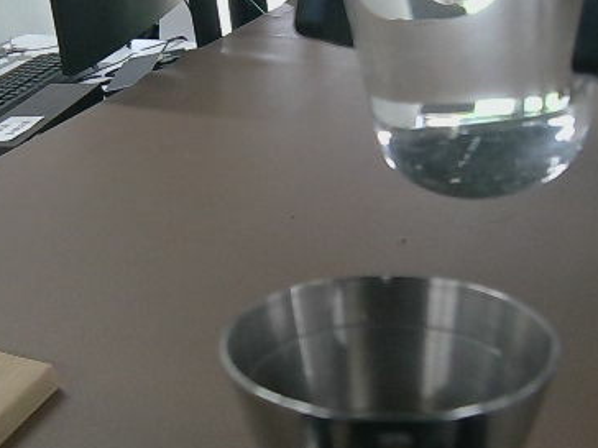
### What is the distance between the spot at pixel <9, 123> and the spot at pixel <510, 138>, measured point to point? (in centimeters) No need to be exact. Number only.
94

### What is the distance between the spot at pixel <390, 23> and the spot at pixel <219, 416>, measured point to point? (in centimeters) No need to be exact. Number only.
32

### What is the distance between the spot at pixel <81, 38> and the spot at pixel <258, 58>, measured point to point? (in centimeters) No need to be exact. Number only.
23

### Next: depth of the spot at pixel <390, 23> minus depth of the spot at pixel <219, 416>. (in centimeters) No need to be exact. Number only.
-29

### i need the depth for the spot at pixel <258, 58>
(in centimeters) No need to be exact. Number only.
101

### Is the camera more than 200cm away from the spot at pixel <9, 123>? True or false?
false

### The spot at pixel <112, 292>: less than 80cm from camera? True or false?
true

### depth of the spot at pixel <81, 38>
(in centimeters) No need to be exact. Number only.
91

